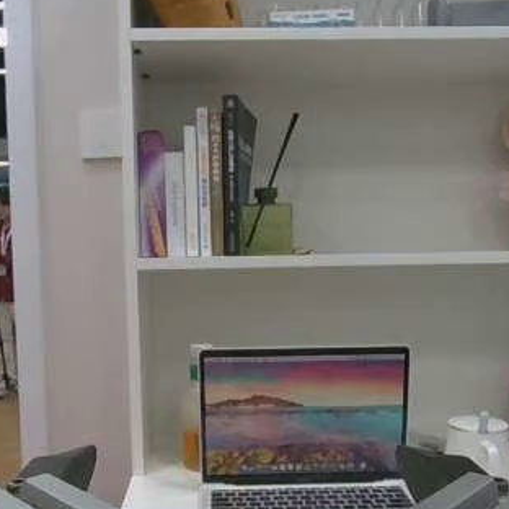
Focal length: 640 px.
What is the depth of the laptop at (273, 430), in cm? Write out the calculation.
Actual size ≈ 29.5 cm
Opposite edges: (202, 432), (406, 429)
Size in pixels = sqrt((406 - 202)^2 + (432 - 429)^2) = 204 px
Depth = focal length * actual size / size in pixels = 640 * 29.5 / 204 = 92.5 cm
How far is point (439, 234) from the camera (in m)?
1.233
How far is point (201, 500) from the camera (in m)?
0.887
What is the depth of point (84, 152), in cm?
121.4
